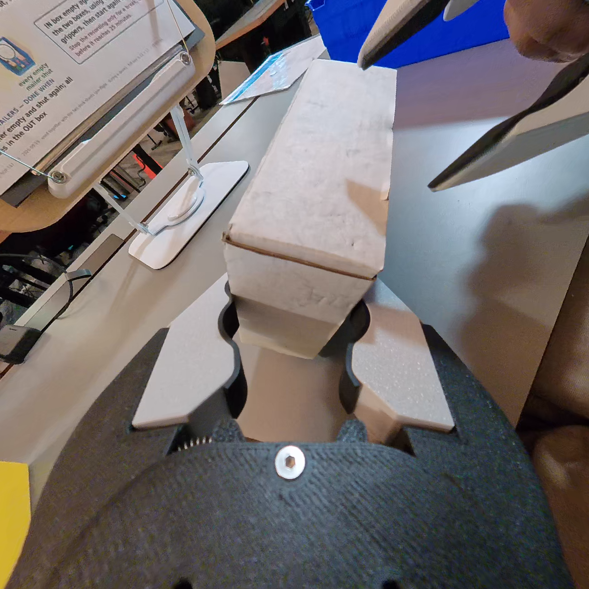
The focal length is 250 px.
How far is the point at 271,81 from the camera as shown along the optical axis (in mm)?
580

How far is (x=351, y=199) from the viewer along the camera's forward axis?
0.09 meters

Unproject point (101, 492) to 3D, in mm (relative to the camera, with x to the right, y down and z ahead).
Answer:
(-38, 39, 49)

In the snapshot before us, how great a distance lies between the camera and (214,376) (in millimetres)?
72

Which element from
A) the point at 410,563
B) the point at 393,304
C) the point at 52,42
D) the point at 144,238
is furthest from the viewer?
the point at 144,238

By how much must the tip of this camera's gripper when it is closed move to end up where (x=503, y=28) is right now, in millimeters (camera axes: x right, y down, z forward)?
(219, -265, 107)

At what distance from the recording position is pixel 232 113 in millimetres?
600

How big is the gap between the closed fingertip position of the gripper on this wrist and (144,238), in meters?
0.39

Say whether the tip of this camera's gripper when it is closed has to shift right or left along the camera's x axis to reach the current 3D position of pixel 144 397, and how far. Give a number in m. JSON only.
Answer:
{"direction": "left", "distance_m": 0.040}

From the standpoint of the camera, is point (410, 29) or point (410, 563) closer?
point (410, 563)

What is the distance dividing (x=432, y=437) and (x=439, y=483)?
0.01 m

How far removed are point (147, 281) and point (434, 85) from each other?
43.5 cm

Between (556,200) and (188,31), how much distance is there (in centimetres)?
40.2

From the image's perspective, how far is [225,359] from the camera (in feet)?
0.26

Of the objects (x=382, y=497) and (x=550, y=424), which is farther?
(x=550, y=424)

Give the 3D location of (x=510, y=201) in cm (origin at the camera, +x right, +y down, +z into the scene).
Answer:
(14.9, -6.4, 17.1)

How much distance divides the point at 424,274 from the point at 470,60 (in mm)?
287

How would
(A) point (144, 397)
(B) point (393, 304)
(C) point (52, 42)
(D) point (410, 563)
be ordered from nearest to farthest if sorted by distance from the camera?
(D) point (410, 563), (A) point (144, 397), (B) point (393, 304), (C) point (52, 42)

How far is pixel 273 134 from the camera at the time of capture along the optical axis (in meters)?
0.42

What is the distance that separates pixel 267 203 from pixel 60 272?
322.6 cm

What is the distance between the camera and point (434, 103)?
0.26m

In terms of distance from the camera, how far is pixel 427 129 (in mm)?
248

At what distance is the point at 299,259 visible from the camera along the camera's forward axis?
8.0 centimetres

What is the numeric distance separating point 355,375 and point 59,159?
33.3cm

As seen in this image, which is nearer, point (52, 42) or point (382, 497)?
point (382, 497)

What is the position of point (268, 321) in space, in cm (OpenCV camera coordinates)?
(-1.3, 1.4, 12.5)

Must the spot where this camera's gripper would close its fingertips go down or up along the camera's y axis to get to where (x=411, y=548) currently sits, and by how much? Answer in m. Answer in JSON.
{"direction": "down", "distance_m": 0.056}
